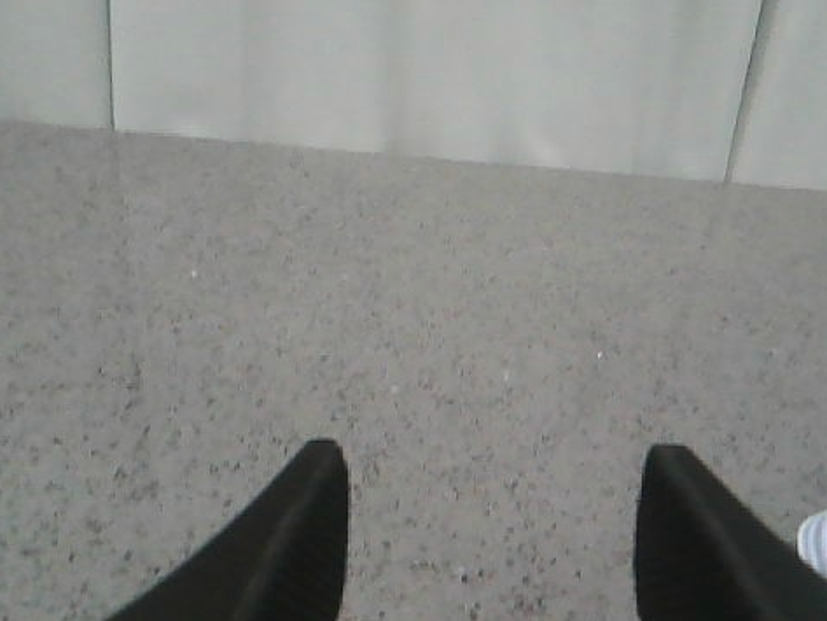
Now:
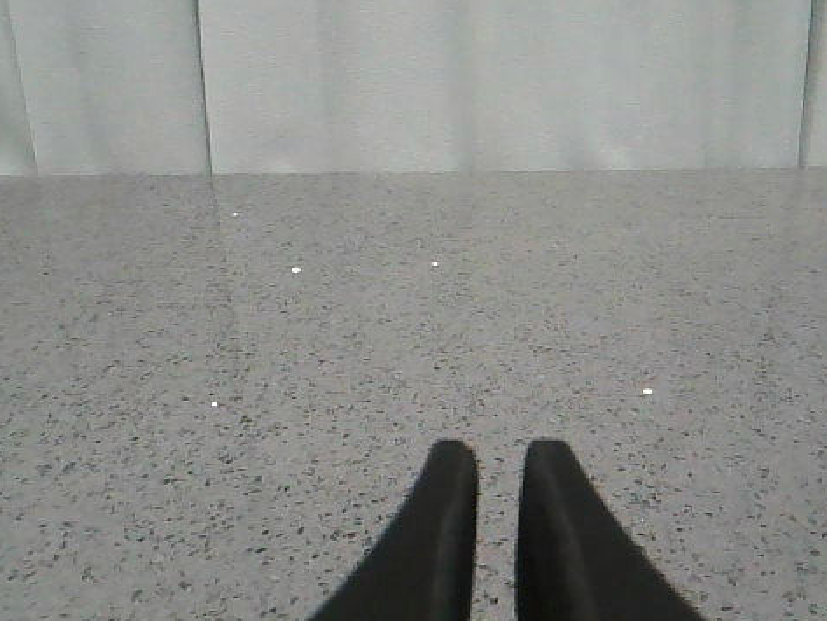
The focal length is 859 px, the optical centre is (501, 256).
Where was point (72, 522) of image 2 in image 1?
out of view
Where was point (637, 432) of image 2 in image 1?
[531, 516]
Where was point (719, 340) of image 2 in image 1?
[624, 400]
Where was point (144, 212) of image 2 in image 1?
[33, 177]
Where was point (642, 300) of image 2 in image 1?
[553, 341]
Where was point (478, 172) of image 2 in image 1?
[402, 155]
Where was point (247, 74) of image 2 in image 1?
[159, 29]
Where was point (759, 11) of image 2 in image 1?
[705, 22]
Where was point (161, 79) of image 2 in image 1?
[62, 24]
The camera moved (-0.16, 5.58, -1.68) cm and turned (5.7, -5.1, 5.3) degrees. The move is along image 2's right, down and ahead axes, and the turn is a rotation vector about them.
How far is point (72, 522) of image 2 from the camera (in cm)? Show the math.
Match in image 1: out of view, so can't triangulate
Depth by eye ≈ 26.1 cm
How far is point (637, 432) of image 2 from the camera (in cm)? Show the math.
Match in image 1: (531, 516)
Lens distortion: small
Corrected for the turn = (531, 516) rotated by (-5.7, 5.1, -5.3) degrees = (640, 607)
Shift in y = 607 − 432 = 175 px
Pixels from centre = 607 − 256 = 351 px
Depth = (focal length × move down − pixels from centre × move ahead) / shift = (859 × 5.58 − 351 × (-1.68)) / 175 = (4793.22 − (-589.68)) / 175 = 5382.9 / 175 = 30.8 cm
